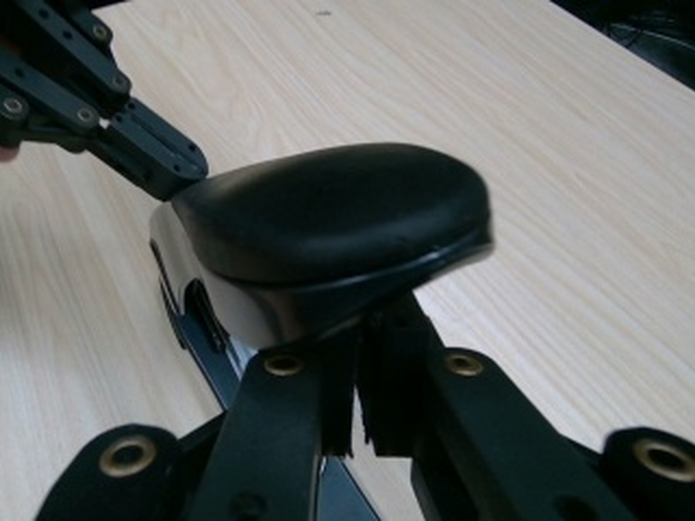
Please report the distance between the lens and the spot at pixel <691, 328>. I need it in cm.
Answer: ~30.3 centimetres.
Is the spot at pixel <55, 159> nearer to the camera than the spot at pixel <148, 402>, or the other way round?
Answer: The spot at pixel <148, 402>.
How far back from the lens is the spot at pixel <137, 237>? I need it in cm.
Answer: ~29.3 centimetres.
Order the spot at pixel <285, 331> and the spot at pixel <7, 198> by distance to the camera: which is closest?
Answer: The spot at pixel <285, 331>.
Find the real distance, not the image one, between the spot at pixel <691, 328> and the spot at pixel <148, 402>. I need it in cm.
Answer: ~31.8 centimetres.
Can you tell how far the spot at pixel <294, 150> is from the camera? I need it in cm.
Answer: ~34.9 centimetres.
Give an estimate of the distance between the spot at pixel <294, 150> and the spot at pixel <55, 159>. I need it in cm.
Answer: ~17.3 centimetres.
